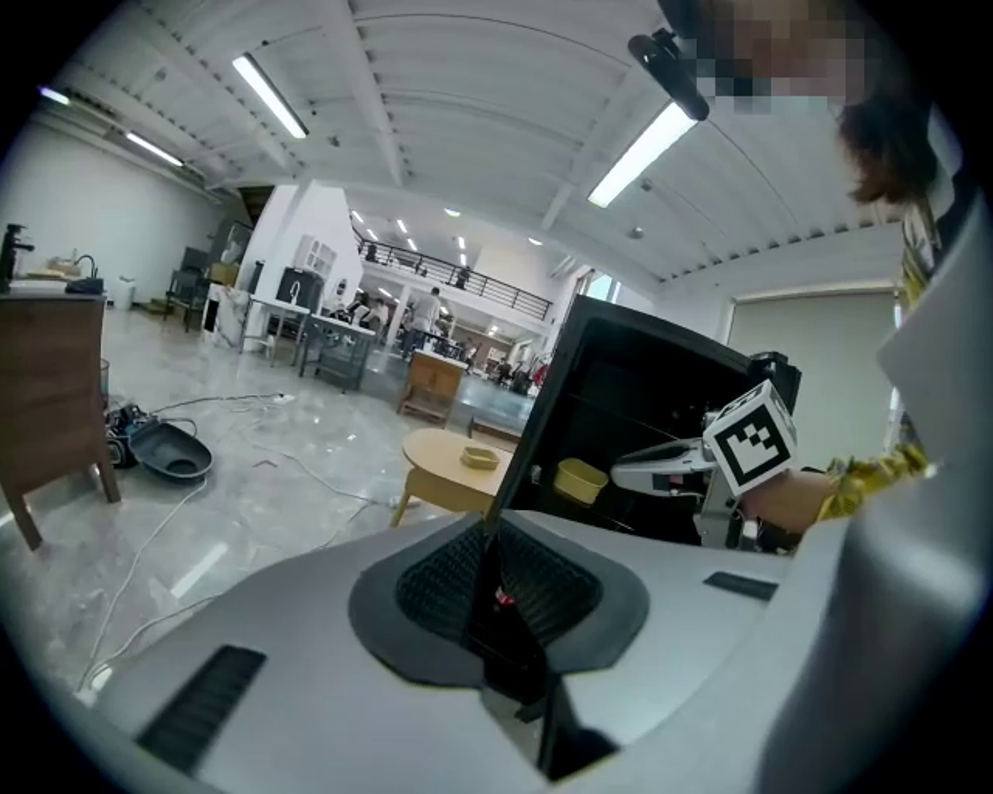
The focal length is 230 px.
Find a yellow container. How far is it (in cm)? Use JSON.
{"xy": [574, 486], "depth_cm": 47.4}
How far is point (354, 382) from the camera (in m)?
2.671
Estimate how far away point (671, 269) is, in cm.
240.4
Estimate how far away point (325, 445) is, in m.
1.384
